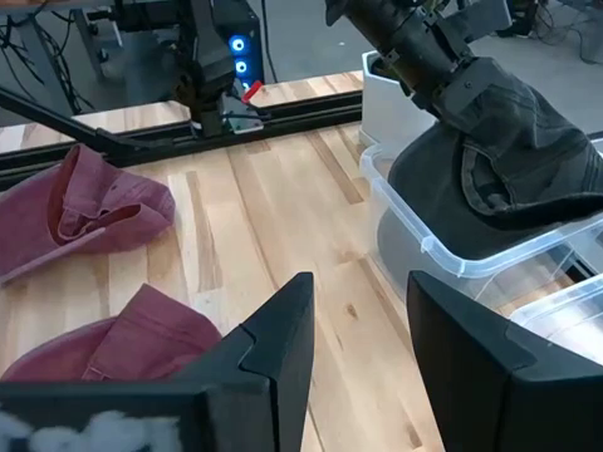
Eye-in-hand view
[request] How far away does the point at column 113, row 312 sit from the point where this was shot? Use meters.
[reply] 0.48 m
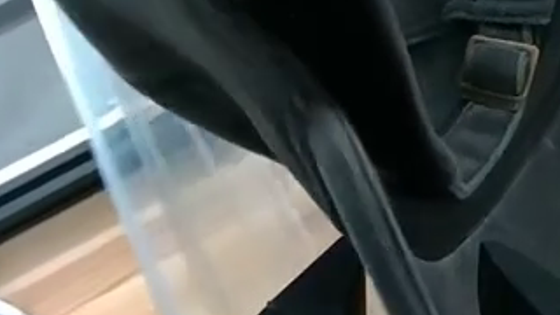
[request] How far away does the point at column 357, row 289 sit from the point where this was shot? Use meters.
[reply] 0.08 m
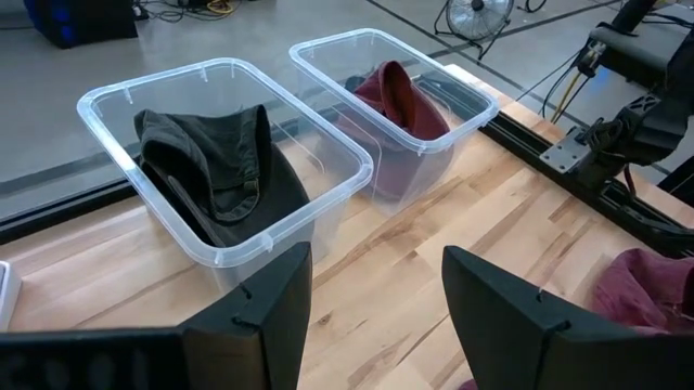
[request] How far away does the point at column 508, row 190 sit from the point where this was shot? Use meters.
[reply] 0.58 m
